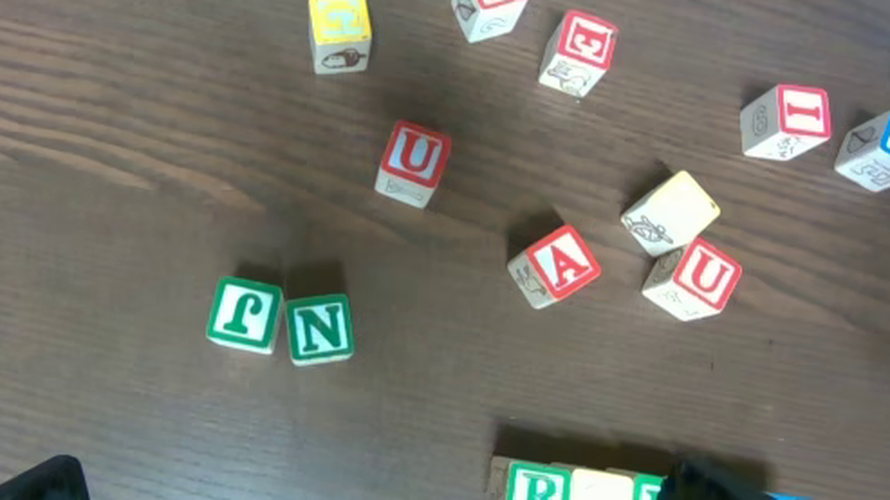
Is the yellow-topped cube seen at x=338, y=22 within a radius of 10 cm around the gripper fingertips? no
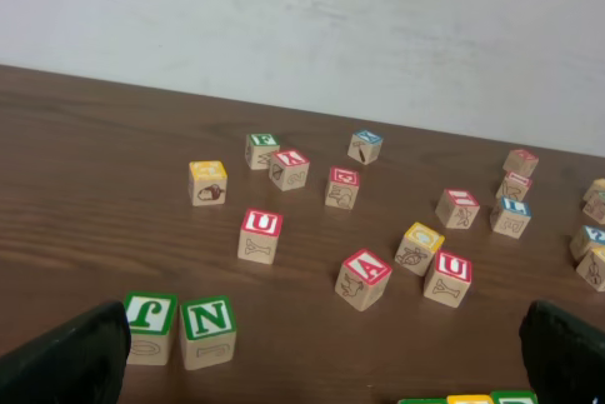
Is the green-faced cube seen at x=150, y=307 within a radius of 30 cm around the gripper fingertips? yes
